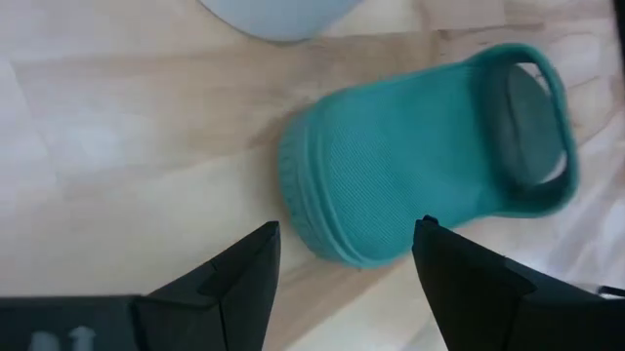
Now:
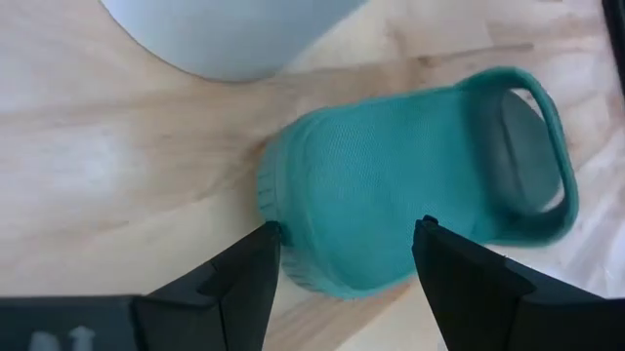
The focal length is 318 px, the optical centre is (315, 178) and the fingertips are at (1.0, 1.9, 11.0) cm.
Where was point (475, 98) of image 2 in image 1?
[483, 74]
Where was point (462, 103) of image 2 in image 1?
[471, 79]
